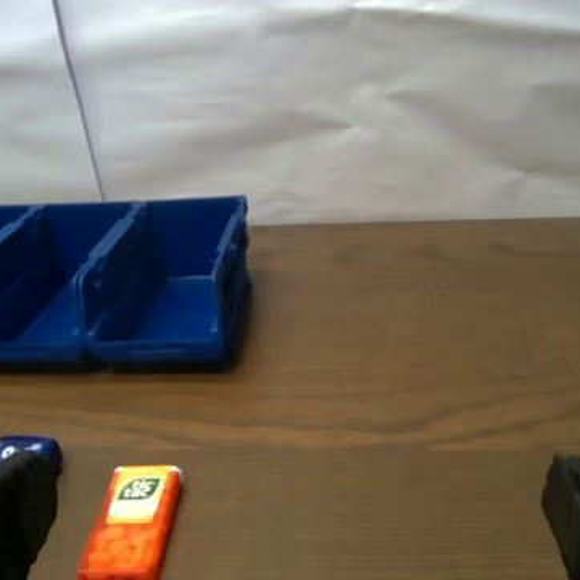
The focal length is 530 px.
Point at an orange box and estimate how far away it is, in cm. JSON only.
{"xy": [123, 555], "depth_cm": 25.5}
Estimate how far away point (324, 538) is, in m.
0.27
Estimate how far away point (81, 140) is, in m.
0.54
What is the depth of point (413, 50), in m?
0.47
